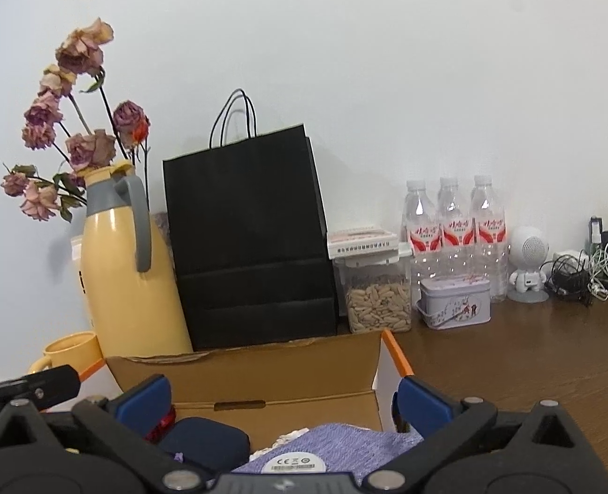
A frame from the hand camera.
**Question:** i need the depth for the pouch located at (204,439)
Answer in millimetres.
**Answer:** Approx. 238mm

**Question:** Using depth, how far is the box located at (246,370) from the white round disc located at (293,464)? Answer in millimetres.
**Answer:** Approx. 166mm

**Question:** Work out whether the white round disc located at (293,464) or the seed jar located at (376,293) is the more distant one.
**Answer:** The seed jar

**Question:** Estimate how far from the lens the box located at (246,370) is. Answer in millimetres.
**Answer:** Approx. 344mm

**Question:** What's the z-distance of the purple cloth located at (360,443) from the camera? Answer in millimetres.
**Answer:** Approx. 198mm

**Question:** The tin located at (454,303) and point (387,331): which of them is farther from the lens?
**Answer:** The tin located at (454,303)

